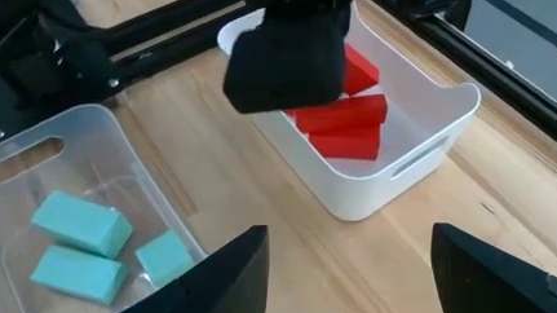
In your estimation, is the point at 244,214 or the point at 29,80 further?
the point at 29,80

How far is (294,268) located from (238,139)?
0.139 m

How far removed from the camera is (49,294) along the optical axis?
0.328 m

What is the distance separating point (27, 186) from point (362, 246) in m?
0.288

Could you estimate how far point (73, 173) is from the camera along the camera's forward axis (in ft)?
1.286

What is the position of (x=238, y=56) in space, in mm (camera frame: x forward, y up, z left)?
(216, 50, 20)

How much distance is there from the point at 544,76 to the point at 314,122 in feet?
5.512

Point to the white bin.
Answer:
[412,148]

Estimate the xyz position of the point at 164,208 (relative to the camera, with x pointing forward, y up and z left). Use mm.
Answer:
(354, -43, 93)

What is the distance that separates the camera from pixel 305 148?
11.96 inches

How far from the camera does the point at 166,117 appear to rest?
1.402ft

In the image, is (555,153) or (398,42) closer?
(555,153)

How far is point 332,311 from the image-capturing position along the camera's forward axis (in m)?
0.304

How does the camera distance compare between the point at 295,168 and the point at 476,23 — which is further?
the point at 476,23

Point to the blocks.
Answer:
(339, 123)

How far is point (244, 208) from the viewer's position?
0.360m

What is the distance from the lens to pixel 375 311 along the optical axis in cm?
30.2

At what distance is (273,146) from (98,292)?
0.186m

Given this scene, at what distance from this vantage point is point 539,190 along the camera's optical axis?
34.8 cm
